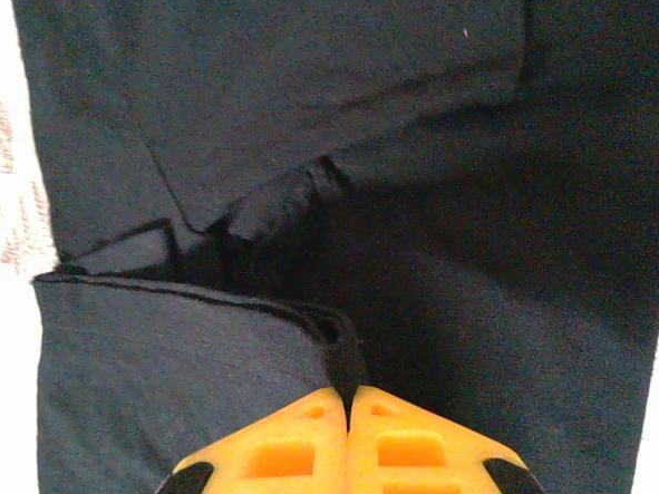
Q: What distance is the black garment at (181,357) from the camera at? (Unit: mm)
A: 169 millimetres.
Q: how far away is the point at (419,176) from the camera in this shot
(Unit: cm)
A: It's roughly 12.6 centimetres from the lens.
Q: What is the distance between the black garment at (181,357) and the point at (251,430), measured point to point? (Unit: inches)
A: It comes to 4.2 inches.
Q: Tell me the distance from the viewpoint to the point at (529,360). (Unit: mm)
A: The point at (529,360) sits about 115 millimetres away.
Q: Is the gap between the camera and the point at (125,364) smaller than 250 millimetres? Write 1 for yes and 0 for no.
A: 1
